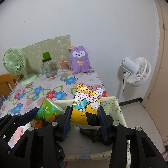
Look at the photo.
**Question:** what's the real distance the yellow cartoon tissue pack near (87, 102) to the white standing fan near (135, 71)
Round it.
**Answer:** 62 cm.

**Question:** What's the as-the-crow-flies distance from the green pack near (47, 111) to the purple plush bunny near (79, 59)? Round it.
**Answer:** 47 cm.

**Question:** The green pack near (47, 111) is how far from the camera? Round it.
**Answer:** 12 cm.

